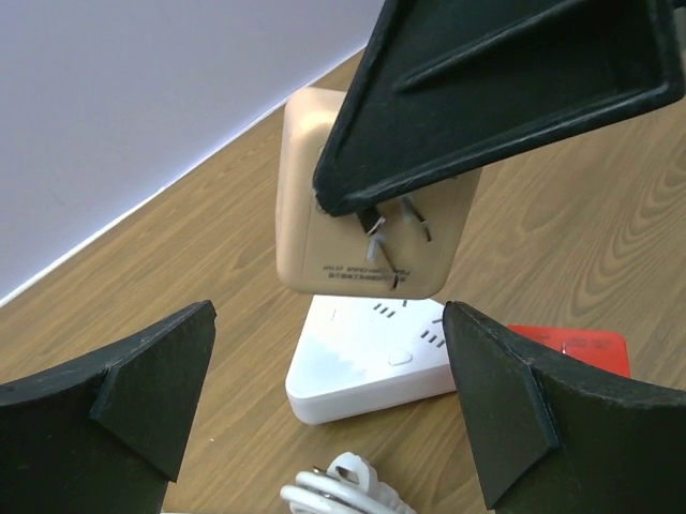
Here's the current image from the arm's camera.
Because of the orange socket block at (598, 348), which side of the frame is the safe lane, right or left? Left
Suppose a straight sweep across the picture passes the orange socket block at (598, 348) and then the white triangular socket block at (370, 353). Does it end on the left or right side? Left
